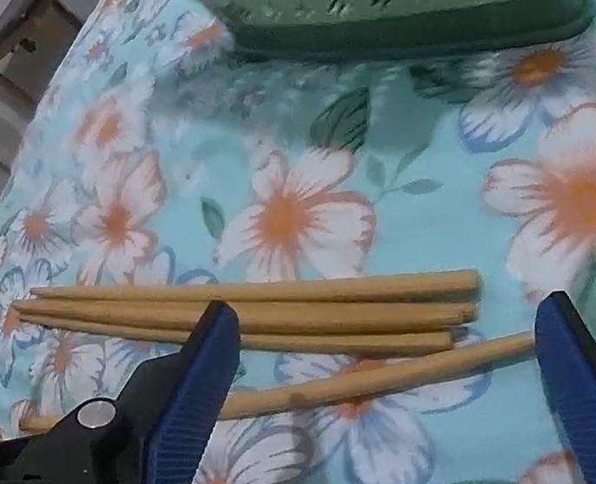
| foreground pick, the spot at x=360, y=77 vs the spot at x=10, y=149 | the spot at x=360, y=77 |
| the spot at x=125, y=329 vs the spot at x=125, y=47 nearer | the spot at x=125, y=329 |
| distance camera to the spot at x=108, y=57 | 35.2cm |
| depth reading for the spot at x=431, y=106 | 17.7cm |
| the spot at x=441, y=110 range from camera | 17.4cm |
